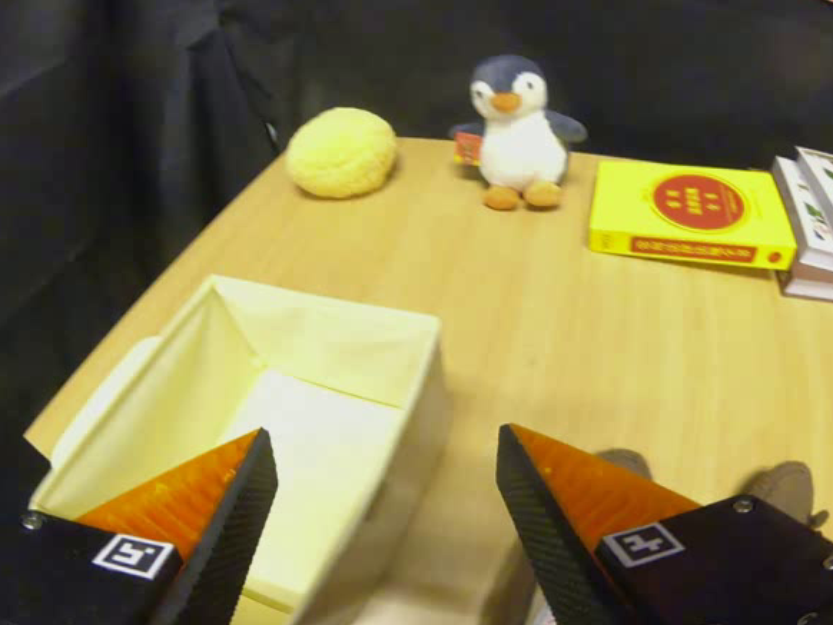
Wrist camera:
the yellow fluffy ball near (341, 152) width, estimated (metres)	0.169
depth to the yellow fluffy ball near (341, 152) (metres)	0.641
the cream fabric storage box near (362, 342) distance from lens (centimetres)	31.8
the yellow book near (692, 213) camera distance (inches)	18.6
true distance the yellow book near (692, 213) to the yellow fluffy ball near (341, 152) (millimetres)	471
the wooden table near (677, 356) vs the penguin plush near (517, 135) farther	penguin plush
